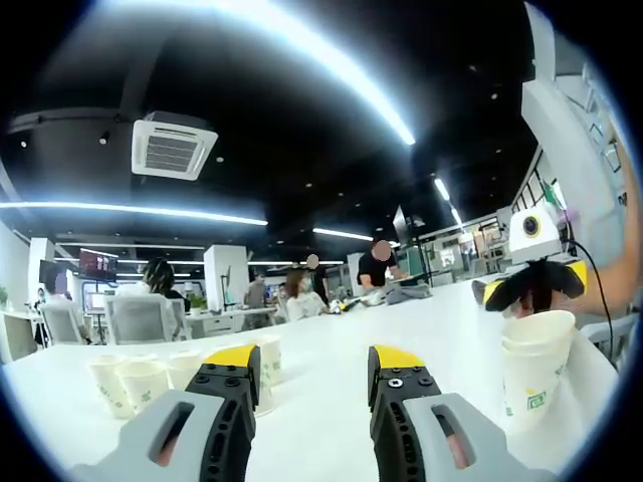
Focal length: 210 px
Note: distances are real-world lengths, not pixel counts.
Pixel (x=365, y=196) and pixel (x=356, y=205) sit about 1.2 ft from each other.
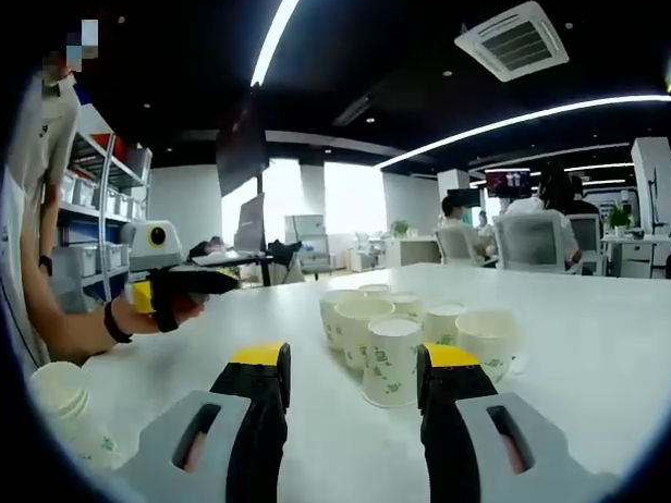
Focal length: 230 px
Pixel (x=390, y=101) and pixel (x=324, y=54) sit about 4.6 ft from each other.
